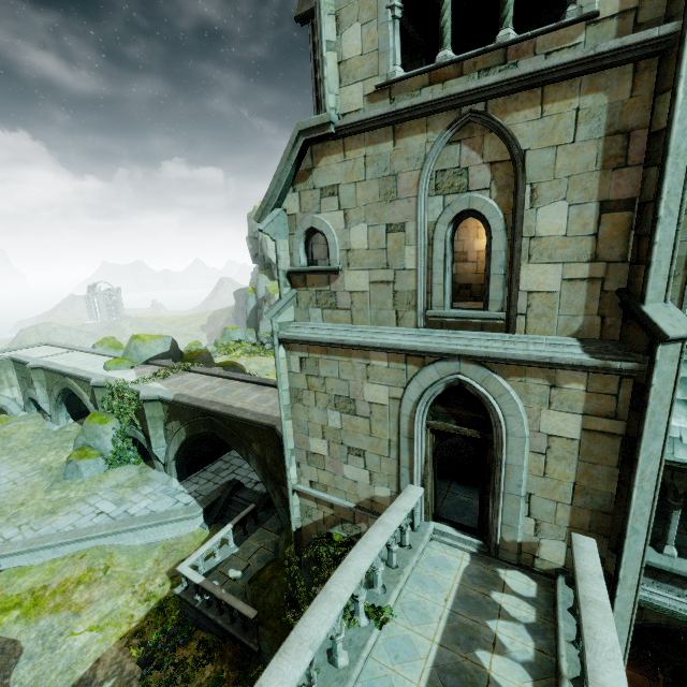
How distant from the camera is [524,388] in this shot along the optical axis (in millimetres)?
6340

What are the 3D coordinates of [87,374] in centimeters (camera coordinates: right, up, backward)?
(-1602, -191, -2150)

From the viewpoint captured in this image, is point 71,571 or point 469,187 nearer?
point 469,187

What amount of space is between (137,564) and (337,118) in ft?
59.6

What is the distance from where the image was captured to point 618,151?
16.9ft

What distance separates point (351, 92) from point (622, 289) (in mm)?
6167

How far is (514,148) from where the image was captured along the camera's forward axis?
577cm

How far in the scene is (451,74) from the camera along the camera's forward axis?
236 inches

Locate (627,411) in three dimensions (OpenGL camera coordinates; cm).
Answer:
(465, -112, -562)

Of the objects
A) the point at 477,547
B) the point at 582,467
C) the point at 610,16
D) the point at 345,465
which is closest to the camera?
the point at 610,16

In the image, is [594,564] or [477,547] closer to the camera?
[594,564]

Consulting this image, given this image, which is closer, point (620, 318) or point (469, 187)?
point (620, 318)

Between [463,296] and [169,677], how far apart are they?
16.6 meters

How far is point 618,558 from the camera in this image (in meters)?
5.99

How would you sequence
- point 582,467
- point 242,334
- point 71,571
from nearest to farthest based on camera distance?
point 582,467 → point 71,571 → point 242,334

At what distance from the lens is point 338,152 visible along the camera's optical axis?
7375 millimetres

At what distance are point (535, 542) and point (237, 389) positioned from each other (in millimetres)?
14824

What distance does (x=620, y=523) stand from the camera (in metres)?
5.94

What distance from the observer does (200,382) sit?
1953 cm

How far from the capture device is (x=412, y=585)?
6.62 meters

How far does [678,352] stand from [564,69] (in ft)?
15.2

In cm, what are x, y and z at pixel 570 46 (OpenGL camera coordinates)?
(340, 445, -514)

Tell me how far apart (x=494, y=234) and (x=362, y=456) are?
19.2 ft
